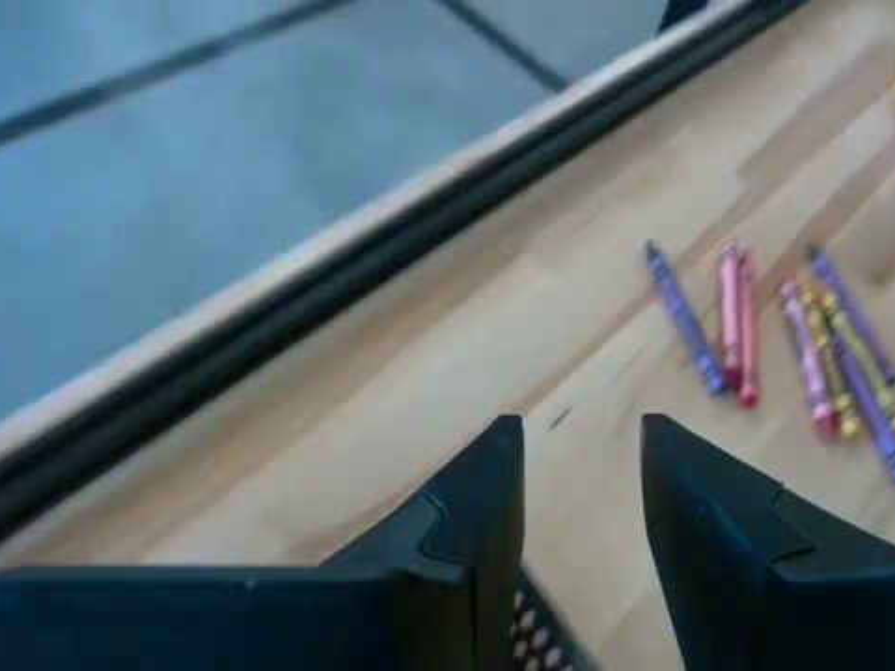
Q: Which one's nearer to the gripper jaws — the red crayon at pixel x=748, y=375 or the pink-red crayon at pixel x=728, y=269?
A: The red crayon
Q: How far must the jaws travel forward to reach the level of the yellow crayon at pixel x=836, y=315? No need to be exact.
A: 0.21 meters
Q: What's the left-right separation from the fingertips to the yellow crayon at pixel x=836, y=315? No need to be exact.
A: Right: 0.15 meters
